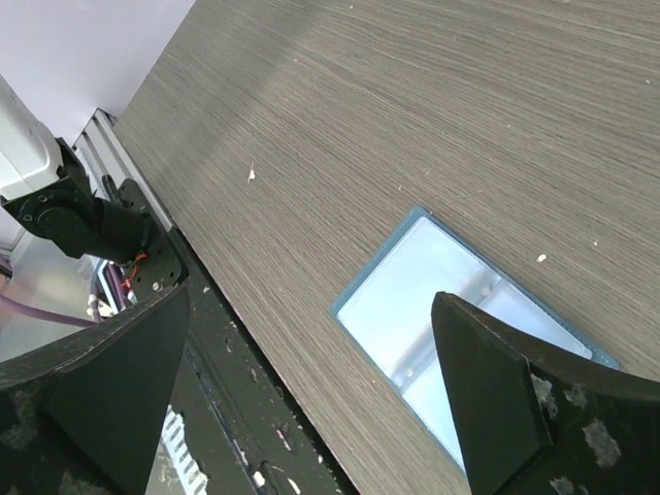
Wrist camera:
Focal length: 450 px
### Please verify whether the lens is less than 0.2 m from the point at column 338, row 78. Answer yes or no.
no

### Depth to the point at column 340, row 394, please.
about 321 mm

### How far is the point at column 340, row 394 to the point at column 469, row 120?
about 219 mm

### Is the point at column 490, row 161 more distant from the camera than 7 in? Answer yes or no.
yes

